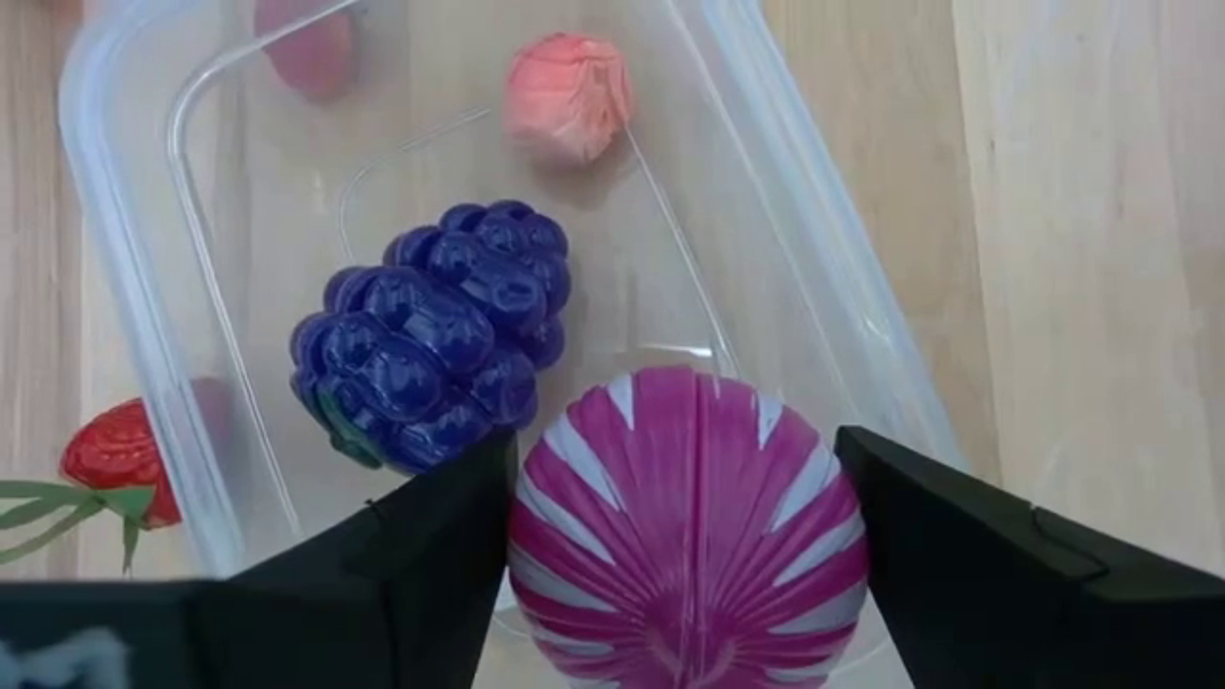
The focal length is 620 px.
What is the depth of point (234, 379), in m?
0.161
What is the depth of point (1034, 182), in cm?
14.9
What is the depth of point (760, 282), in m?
0.152
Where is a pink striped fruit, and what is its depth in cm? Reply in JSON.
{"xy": [691, 546], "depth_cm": 7.9}
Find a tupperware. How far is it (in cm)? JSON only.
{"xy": [253, 184], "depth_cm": 16.4}
